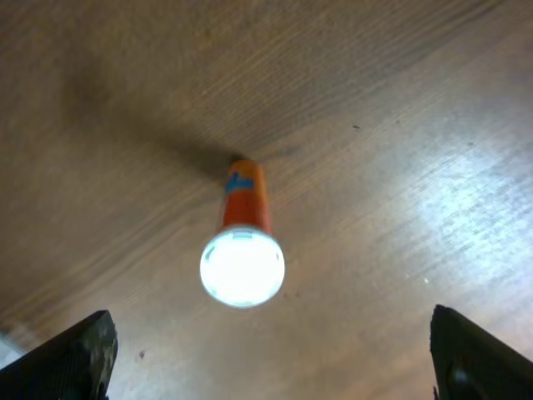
Need the left-right offset of the white cap wrt the fingertips. I need it in meters.
left: 0.007

In the direction the gripper is pointing, how far off is the white cap? I need it in meters.
0.052

